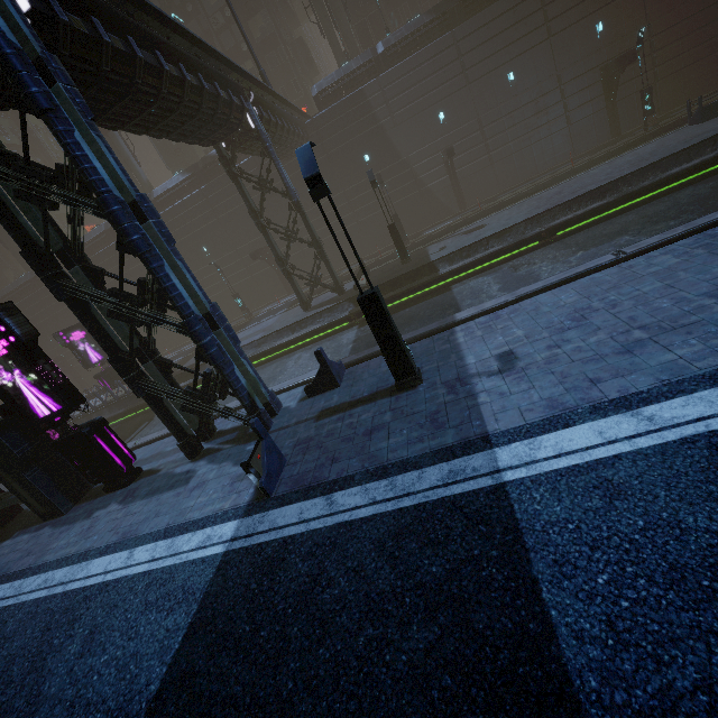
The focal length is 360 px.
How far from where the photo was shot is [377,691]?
143 inches

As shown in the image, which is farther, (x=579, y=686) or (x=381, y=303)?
(x=381, y=303)

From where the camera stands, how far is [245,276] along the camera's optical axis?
3625cm

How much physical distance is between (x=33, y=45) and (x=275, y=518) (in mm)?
10662

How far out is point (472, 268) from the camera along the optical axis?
1769 centimetres

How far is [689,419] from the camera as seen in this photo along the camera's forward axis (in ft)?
15.3

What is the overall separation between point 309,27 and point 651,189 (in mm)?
83753

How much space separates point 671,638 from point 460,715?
6.28 feet

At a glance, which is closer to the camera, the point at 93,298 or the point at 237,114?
the point at 93,298

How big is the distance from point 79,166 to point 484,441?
967cm

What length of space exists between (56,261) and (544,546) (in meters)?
11.6

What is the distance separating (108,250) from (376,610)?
43.8m

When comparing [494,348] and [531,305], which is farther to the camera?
[531,305]

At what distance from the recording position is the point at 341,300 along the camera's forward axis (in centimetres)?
2131

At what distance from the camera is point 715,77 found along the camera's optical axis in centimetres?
2592

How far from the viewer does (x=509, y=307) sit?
9961mm

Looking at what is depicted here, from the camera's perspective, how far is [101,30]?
30.8ft

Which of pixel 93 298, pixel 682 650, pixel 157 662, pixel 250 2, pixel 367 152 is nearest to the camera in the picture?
pixel 682 650

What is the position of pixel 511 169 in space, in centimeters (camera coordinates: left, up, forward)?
(-1263, 1571, 2983)

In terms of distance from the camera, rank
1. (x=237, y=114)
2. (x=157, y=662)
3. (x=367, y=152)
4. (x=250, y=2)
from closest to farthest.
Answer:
1. (x=157, y=662)
2. (x=237, y=114)
3. (x=367, y=152)
4. (x=250, y=2)

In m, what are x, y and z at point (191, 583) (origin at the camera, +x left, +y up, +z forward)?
(2.90, -3.88, 6.20)

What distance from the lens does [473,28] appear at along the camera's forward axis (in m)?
26.1

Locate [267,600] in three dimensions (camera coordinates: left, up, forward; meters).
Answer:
(1.32, -3.49, 5.18)
